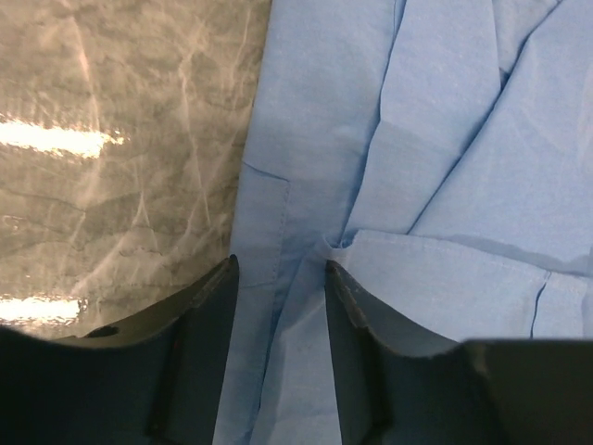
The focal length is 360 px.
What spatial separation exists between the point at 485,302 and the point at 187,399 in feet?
0.53

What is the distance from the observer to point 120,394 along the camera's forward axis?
0.182 ft

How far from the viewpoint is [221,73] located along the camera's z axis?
145 millimetres

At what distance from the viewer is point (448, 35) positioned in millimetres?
171

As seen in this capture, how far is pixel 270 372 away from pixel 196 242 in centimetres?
6.5

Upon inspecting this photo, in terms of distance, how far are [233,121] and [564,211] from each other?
19.5cm

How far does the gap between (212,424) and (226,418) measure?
52 mm

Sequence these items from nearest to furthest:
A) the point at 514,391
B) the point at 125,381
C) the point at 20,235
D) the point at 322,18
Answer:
the point at 514,391, the point at 125,381, the point at 20,235, the point at 322,18

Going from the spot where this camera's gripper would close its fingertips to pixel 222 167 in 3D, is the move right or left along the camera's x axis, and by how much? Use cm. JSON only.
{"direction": "left", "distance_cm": 2.4}

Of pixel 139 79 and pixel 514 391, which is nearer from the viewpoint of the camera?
pixel 514 391

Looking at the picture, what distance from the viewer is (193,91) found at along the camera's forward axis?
0.14m

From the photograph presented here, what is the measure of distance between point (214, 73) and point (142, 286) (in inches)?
3.57

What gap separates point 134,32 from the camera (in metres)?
0.13

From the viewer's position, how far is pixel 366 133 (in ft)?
0.55

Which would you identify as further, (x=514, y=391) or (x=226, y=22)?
(x=226, y=22)

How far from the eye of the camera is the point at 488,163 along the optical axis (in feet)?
0.61

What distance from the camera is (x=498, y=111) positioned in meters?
0.18

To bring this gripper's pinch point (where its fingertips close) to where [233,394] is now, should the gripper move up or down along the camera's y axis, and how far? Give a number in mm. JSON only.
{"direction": "down", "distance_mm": 56}

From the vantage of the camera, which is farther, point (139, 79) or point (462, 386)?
point (139, 79)

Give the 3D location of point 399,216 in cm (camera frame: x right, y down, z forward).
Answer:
(5.0, -0.4, 17.4)

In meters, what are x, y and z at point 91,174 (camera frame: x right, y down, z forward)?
(-0.076, -0.019, 0.134)

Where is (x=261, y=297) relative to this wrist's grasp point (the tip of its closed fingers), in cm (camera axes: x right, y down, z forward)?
(-0.9, 1.4, 0.8)

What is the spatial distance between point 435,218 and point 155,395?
15.2 cm

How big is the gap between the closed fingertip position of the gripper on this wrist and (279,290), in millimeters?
15

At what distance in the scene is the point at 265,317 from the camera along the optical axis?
158 mm

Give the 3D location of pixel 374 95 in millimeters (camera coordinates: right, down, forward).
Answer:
(36, -59, 165)

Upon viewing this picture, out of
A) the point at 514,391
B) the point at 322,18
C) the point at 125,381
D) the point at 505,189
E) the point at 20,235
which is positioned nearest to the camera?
the point at 514,391
